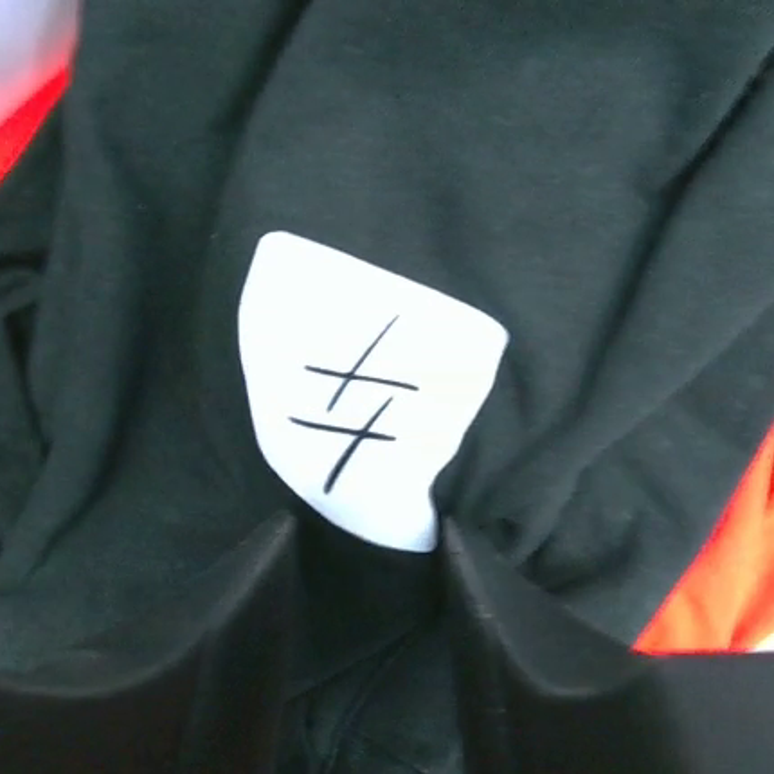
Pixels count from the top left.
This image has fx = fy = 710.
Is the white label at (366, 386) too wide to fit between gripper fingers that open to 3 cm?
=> Yes.
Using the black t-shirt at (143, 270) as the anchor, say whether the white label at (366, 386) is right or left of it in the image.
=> Right.
